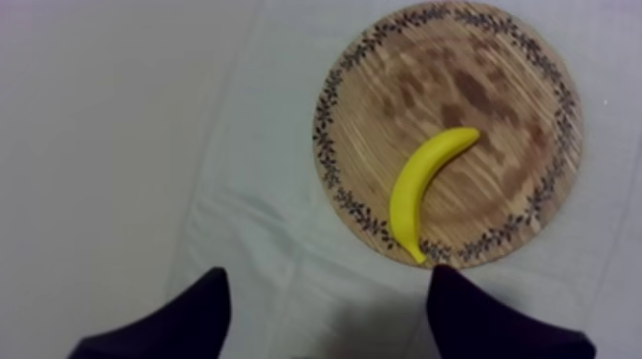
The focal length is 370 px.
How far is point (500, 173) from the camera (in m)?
0.374
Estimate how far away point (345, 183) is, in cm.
46.4
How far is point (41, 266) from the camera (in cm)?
41.8
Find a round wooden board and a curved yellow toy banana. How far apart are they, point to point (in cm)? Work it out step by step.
Round wooden board: pixel (449, 66), depth ≈ 41.1 cm
Curved yellow toy banana: pixel (446, 145), depth ≈ 39.5 cm
Gap across the image ≈ 10.0 cm
Depth gap = 41.1 - 39.5 = 1.6 cm
Straight-line distance = √(gap across the image² + depth gap²) = √(10.0² + 1.6²) = 10.1 cm
